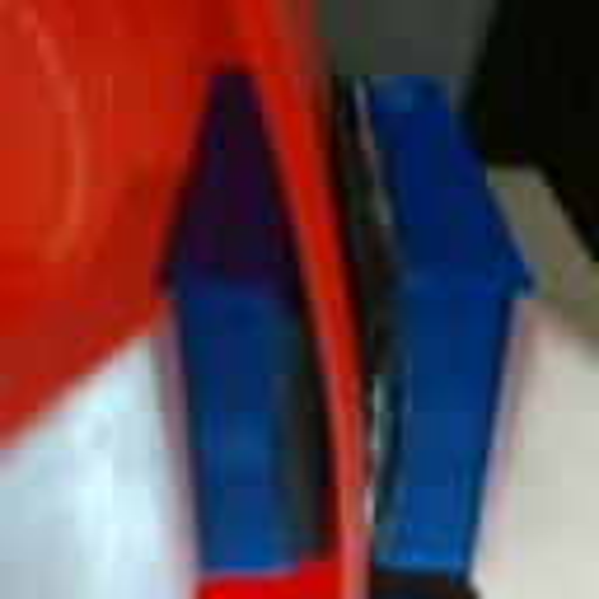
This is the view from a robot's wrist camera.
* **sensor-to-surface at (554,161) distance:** 29.4 centimetres.
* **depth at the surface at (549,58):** 28.3 centimetres.
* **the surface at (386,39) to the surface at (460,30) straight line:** 3.7 centimetres.
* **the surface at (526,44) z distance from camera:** 28.3 centimetres.
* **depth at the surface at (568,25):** 27.8 centimetres.
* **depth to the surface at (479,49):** 28.7 centimetres.
